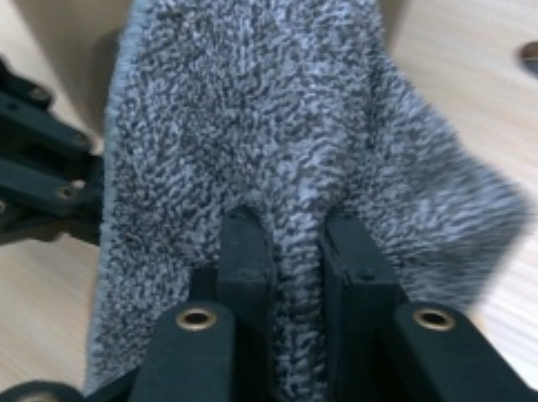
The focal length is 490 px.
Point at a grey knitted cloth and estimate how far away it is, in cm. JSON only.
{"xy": [274, 89], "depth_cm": 10.5}
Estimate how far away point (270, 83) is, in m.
0.106
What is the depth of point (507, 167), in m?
0.288
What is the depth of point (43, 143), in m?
0.167
